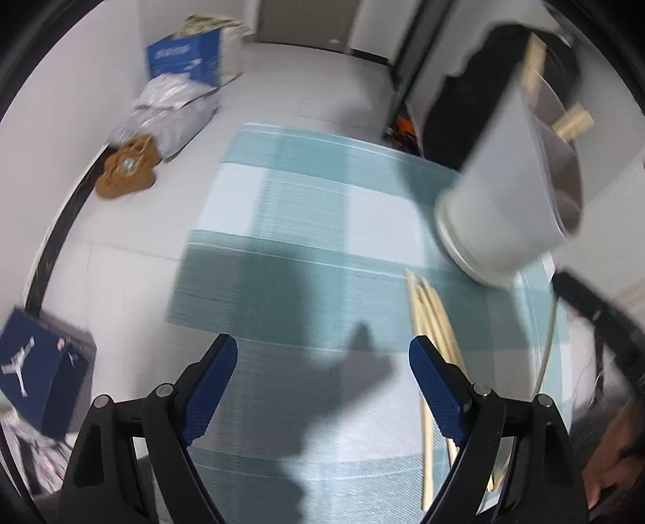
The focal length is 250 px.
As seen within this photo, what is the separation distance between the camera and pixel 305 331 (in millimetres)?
154

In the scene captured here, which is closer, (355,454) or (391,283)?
(355,454)

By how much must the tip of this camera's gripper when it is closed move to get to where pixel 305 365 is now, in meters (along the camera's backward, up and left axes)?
(-0.015, -0.020, 0.010)

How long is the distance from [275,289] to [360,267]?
0.07 m

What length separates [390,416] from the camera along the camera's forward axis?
0.460 ft

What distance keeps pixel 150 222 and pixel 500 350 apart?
2.681ft

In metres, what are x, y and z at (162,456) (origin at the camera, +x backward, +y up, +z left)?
(-0.040, -0.046, 0.040)

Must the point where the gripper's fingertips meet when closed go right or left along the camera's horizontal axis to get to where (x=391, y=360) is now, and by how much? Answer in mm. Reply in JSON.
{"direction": "right", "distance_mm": 47}

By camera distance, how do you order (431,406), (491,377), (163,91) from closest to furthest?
(431,406), (491,377), (163,91)

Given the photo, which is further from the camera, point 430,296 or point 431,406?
point 430,296

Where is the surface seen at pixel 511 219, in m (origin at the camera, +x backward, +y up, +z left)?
(-0.133, 0.039, -0.133)

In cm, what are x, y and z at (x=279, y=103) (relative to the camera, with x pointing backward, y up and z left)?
(-94.4, 80.2, 20.0)

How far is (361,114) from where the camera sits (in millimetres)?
1023

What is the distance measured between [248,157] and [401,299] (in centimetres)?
18.3

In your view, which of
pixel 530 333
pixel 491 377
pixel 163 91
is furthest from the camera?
pixel 163 91

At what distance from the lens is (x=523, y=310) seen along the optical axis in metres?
0.20

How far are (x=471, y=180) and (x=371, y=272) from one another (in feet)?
0.38

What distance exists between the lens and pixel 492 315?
0.627ft

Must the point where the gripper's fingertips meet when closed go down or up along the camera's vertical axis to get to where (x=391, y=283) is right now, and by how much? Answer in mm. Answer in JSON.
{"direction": "up", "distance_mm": 29}

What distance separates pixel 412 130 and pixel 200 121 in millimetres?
874

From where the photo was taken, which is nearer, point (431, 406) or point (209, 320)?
point (431, 406)

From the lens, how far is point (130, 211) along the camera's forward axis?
58.9 cm

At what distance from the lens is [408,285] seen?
18.5cm

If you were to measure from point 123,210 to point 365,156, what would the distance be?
76.7cm

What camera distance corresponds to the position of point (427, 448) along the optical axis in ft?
0.43

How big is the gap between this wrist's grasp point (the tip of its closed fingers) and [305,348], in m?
0.02

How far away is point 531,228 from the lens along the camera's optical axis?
0.402 ft
